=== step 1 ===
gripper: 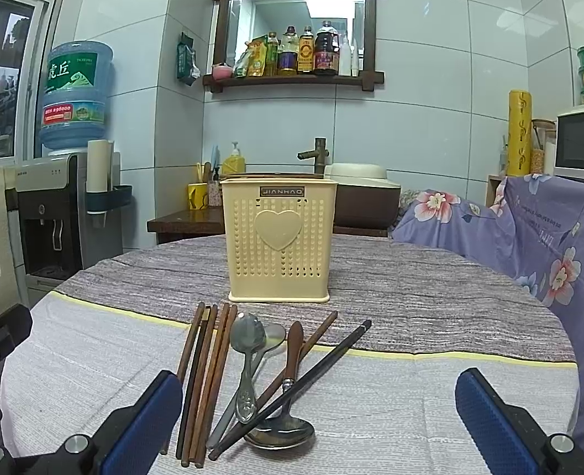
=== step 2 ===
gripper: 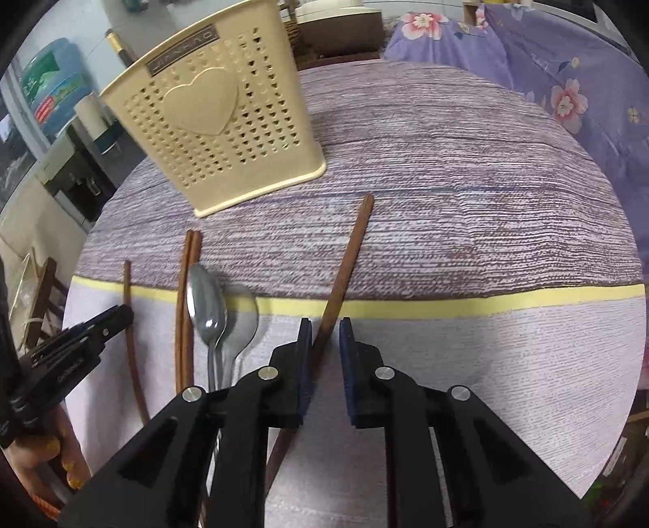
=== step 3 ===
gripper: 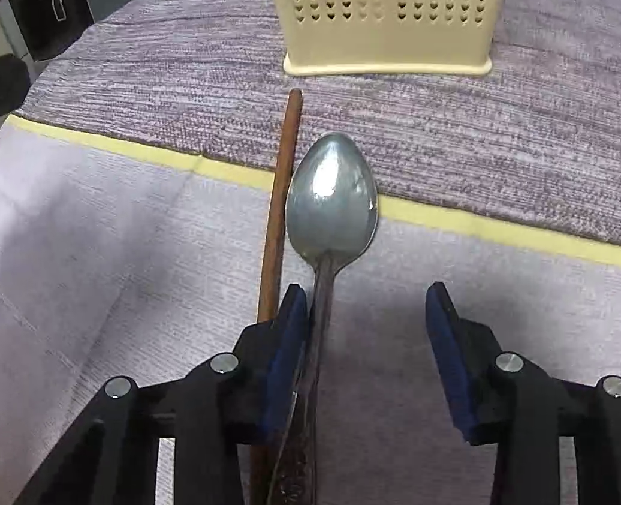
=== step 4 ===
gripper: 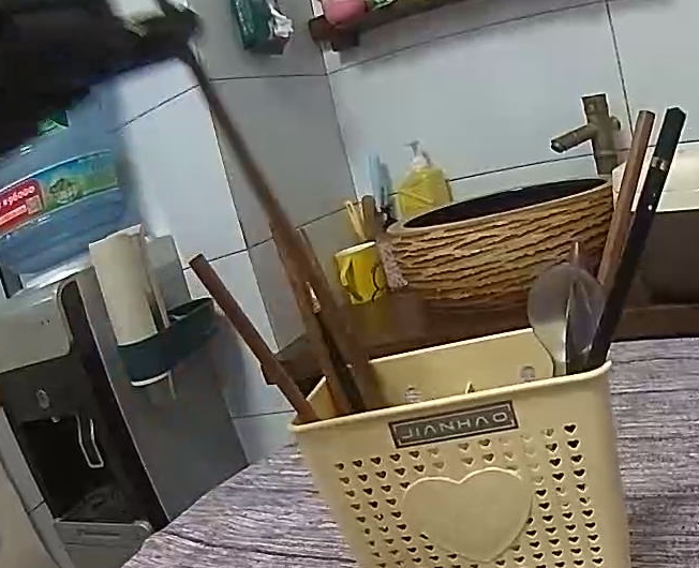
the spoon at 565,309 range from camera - 27.1 cm
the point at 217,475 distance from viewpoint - 119.4 cm
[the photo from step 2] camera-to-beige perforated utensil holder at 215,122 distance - 14.4 cm
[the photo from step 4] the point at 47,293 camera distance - 97.5 cm
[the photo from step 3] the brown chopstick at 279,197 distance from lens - 15.6 cm
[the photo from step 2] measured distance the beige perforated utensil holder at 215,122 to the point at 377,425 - 19.4 cm
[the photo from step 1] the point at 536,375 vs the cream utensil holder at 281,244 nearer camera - The point at 536,375
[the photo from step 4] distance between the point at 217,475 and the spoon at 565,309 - 104.1 cm
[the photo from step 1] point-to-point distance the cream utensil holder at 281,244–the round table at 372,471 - 29.5 cm
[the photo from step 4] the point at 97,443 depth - 105.0 cm
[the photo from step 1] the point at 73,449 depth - 5.6 cm
